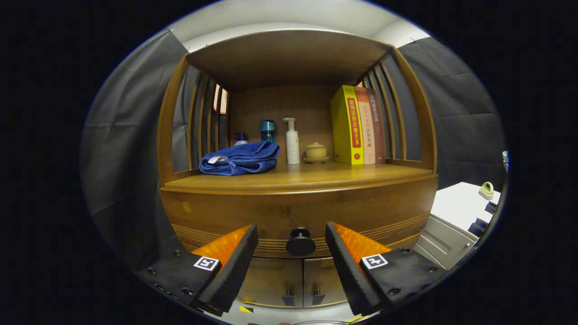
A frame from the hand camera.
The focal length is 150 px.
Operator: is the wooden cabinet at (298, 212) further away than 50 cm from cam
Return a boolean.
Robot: False
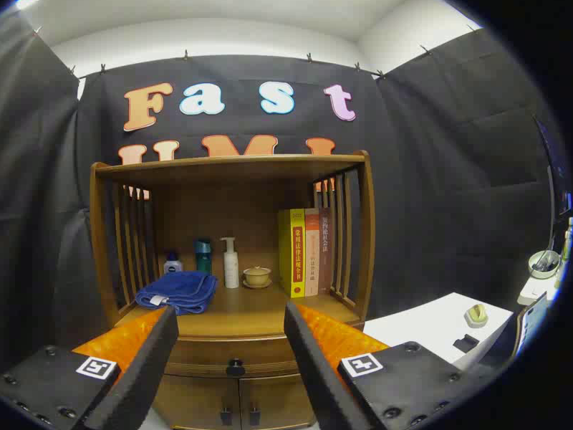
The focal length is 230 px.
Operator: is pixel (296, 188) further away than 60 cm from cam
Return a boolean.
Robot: True
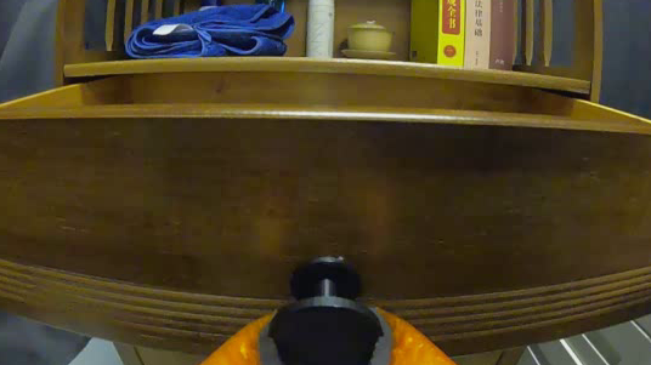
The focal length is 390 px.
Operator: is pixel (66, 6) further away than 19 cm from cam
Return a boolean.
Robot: True
